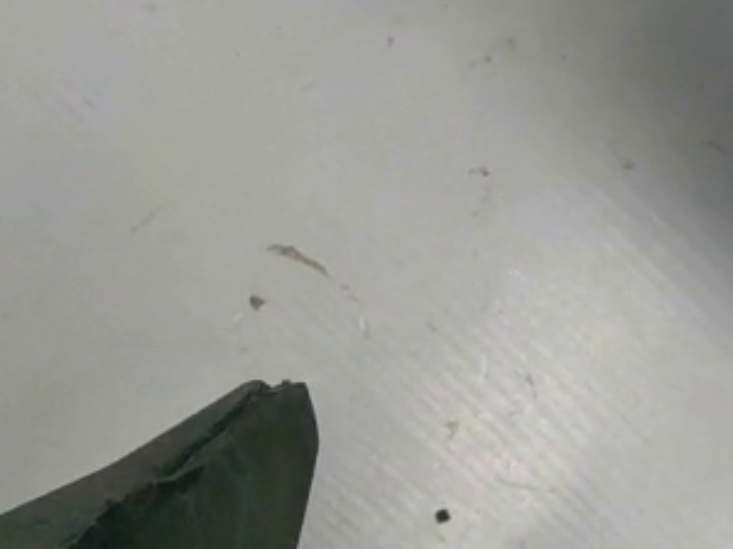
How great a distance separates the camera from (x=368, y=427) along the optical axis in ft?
0.924

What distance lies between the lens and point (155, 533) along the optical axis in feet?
0.334

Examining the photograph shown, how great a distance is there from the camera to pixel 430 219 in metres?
0.298

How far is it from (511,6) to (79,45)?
12.2cm

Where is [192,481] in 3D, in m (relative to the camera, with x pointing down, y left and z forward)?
(0.021, 0.017, 0.111)

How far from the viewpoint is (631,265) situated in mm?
296

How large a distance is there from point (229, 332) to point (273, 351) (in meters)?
0.012

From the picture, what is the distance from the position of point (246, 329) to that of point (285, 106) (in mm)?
64

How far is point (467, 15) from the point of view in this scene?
0.316 metres

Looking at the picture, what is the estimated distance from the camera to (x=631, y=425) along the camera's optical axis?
0.284 metres

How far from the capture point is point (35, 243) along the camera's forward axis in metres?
0.292

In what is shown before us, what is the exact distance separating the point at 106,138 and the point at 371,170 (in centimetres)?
7.0

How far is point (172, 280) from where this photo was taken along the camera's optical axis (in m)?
0.291

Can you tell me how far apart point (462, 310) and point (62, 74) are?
0.125m

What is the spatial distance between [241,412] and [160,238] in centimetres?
16.5

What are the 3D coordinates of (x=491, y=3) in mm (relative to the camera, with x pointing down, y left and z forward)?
(-81, -38, 318)

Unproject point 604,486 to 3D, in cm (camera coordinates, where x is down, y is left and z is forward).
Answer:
(5.7, -6.4, 27.9)

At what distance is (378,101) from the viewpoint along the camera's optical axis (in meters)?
0.307
